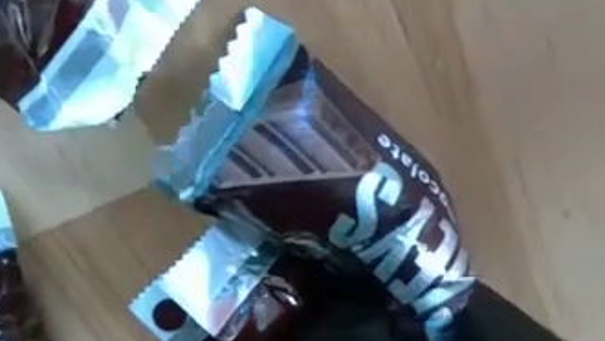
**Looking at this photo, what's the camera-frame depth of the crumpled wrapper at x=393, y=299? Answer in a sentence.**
The estimated depth of the crumpled wrapper at x=393, y=299 from the camera is 81 mm.

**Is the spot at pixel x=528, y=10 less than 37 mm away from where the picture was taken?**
No.

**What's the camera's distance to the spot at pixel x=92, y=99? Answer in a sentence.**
From the lens, the spot at pixel x=92, y=99 is about 85 mm away.

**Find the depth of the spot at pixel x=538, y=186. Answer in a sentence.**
The range from the camera to the spot at pixel x=538, y=186 is 100 mm.

